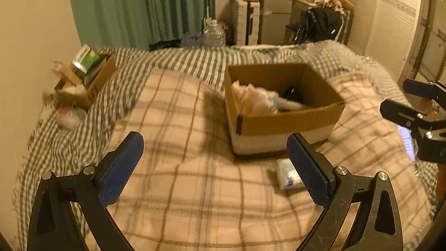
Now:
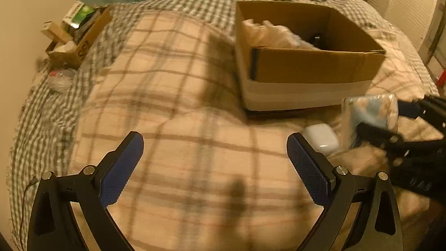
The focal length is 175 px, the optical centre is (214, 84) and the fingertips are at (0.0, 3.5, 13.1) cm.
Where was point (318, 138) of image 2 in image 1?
[287, 169]
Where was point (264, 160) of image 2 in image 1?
[248, 186]
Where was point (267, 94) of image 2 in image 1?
[249, 143]
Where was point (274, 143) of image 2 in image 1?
[255, 176]
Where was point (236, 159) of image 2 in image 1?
[229, 186]
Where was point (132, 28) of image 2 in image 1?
[141, 84]
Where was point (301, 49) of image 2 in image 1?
[273, 113]
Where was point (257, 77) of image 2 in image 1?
[242, 133]
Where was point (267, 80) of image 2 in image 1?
[249, 134]
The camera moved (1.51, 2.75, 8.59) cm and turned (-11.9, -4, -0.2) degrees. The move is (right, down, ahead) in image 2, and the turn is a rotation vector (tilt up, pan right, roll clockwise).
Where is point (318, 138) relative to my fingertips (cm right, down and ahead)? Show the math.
Same point in image 1: (287, 169)
Lens distortion: too large to triangulate
Depth ~ 16.3 cm
Right of the camera ~ 11.6 cm
Down from the camera ~ 6.0 cm
From the fingertips = (right, down, depth) - fingertips = (11.6, 6.0, 16.3) - (0.0, 3.5, 13.1) = (11.6, 2.5, 3.2) cm
Between the fingers? no
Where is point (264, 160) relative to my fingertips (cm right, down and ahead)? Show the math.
Same point in image 1: (248, 186)
Lens distortion: too large to triangulate
Depth ~ 15.1 cm
Right of the camera ~ 4.8 cm
Down from the camera ~ 7.3 cm
From the fingertips = (right, down, depth) - fingertips = (4.8, 7.3, 15.1) - (0.0, 3.5, 13.1) = (4.8, 3.8, 2.0) cm
Between the fingers? no
